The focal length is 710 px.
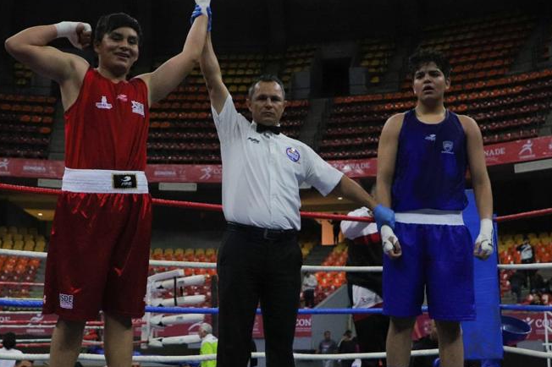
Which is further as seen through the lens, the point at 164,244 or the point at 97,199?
the point at 164,244

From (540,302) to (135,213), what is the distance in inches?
374

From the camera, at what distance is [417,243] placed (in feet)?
8.04

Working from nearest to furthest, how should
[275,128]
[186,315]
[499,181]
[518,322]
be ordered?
1. [275,128]
2. [518,322]
3. [186,315]
4. [499,181]

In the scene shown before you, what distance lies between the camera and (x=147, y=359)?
3.53m

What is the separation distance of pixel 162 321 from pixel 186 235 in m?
10.9

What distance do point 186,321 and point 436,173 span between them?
4935 mm

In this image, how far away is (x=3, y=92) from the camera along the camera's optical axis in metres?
17.4

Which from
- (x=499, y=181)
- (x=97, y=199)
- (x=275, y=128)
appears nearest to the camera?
(x=97, y=199)

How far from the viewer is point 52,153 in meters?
16.4

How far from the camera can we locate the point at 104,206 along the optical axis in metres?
2.12

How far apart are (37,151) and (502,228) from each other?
1079 centimetres

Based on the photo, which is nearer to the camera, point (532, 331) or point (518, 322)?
point (518, 322)

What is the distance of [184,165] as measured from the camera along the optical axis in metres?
15.9

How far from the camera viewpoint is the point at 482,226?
250cm

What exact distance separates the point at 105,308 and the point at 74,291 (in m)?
0.14

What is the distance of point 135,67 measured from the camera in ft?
60.3

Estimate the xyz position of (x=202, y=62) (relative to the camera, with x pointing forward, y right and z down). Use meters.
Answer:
(2.52, -0.26, -0.43)

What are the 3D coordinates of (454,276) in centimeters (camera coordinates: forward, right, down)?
(243, 61, 32)

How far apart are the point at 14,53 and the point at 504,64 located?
15.7 meters

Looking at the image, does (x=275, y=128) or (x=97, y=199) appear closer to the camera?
(x=97, y=199)

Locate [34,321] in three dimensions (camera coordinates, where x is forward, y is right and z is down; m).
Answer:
(8.56, -2.90, 1.66)

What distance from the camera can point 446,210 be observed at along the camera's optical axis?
2484 millimetres
